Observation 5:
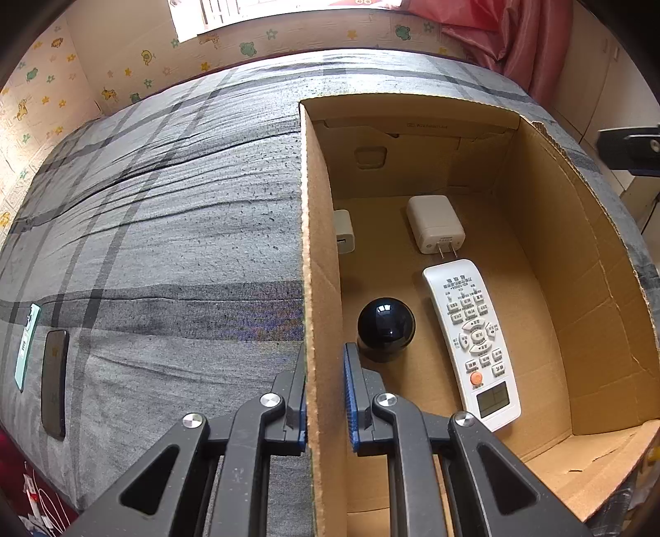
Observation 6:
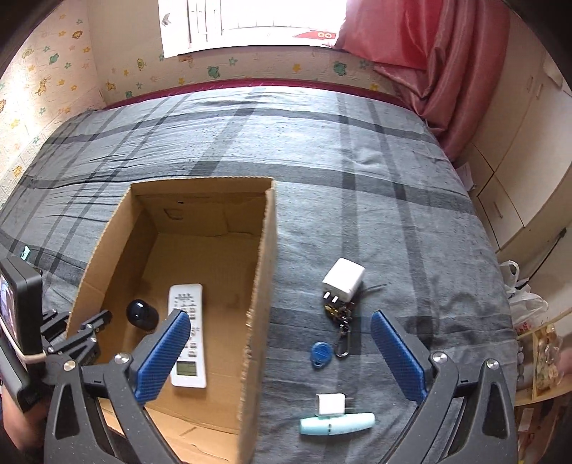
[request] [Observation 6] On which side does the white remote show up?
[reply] left
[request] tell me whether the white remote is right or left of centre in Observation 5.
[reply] right
